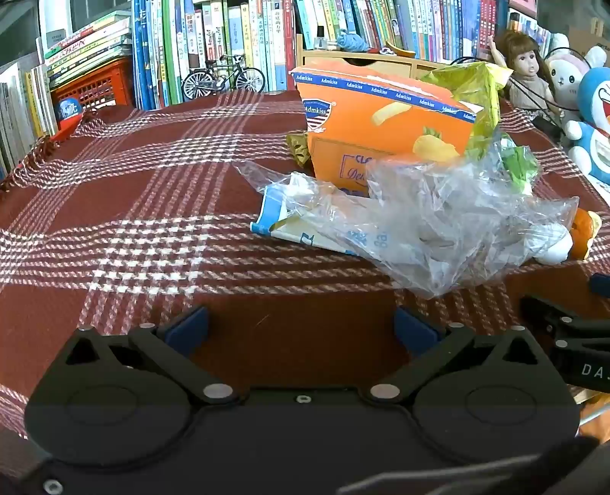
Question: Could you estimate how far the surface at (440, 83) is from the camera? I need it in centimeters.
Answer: 27.2

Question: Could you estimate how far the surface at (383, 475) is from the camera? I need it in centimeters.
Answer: 3.4

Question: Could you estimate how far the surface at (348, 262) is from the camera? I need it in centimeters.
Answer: 17.9

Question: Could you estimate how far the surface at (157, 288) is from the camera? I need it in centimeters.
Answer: 16.1

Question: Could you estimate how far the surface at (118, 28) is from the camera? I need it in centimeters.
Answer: 37.3

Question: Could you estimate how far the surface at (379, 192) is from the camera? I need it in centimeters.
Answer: 16.1

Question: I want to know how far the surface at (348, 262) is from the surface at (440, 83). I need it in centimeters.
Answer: 25.7

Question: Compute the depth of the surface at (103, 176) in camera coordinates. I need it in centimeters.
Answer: 27.0

